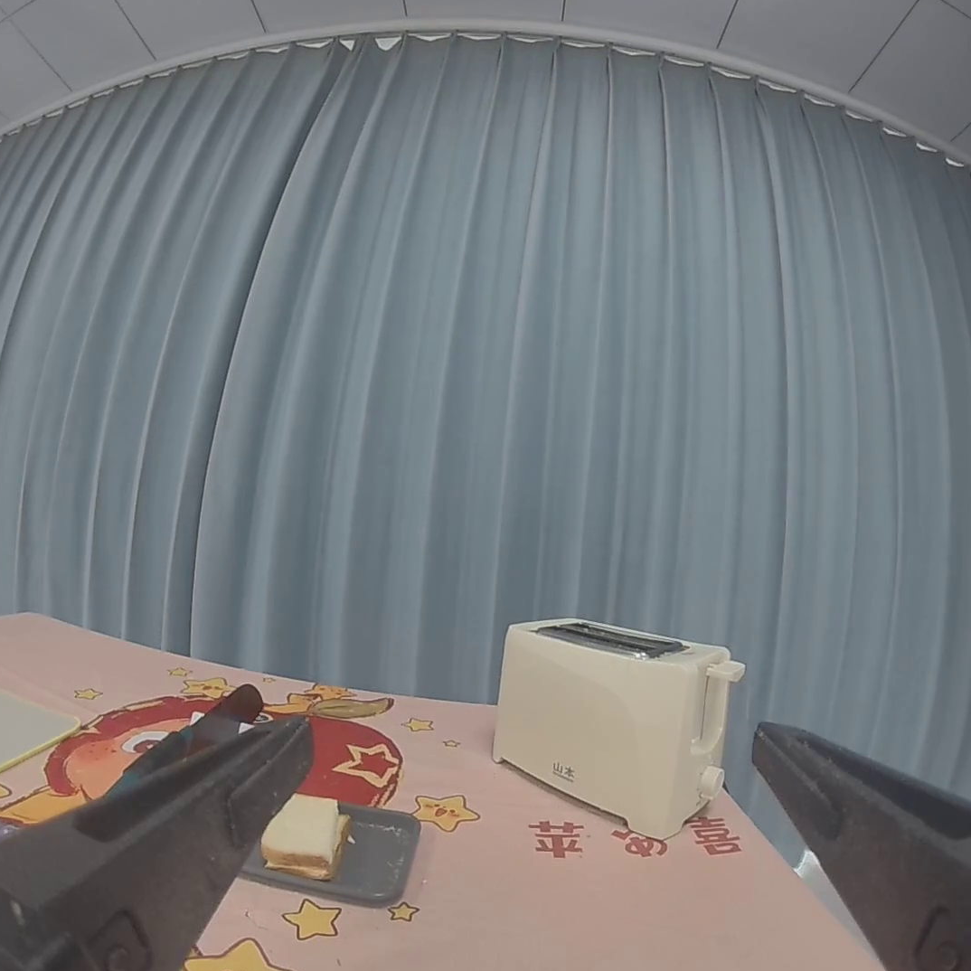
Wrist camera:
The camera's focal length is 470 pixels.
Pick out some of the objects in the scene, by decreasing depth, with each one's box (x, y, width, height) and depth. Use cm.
- white toaster: [493, 619, 252, 220]; 38.0 cm
- dark gray tray: [240, 803, 180, 103]; 29.4 cm
- bread slice: [261, 794, 88, 86]; 26.6 cm

